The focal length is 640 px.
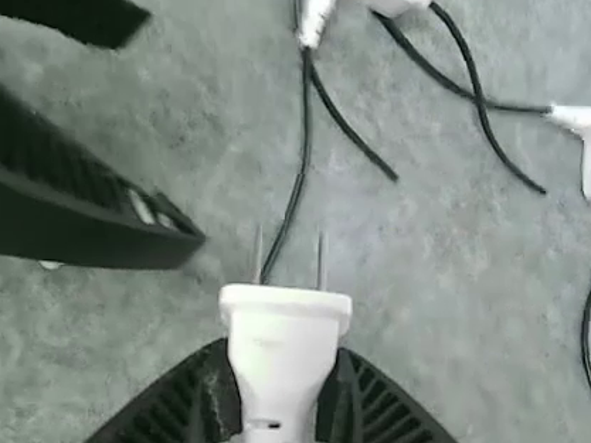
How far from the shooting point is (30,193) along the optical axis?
94 millimetres

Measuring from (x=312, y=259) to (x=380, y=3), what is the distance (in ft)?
0.41

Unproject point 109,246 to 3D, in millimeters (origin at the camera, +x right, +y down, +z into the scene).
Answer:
(-31, 4, 107)

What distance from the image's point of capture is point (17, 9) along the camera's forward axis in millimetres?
143

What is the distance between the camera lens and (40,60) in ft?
0.82

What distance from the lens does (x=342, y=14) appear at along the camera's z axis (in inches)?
12.26

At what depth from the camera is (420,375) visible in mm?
301

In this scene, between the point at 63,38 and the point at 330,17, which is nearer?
the point at 63,38

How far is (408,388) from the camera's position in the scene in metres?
0.30

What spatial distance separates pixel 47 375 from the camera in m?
0.23

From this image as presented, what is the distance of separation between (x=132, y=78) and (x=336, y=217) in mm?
105

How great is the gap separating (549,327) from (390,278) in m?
0.11

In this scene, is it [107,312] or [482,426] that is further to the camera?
[482,426]

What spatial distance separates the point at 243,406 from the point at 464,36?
28.3 centimetres

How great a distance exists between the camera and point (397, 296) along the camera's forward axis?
0.993 feet

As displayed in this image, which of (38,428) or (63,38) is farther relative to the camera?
(63,38)

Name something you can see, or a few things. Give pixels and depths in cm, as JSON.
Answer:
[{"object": "white plug", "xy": [281, 336], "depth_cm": 11.3}]

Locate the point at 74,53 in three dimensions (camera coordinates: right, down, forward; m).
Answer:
(-0.085, -0.064, 0.255)
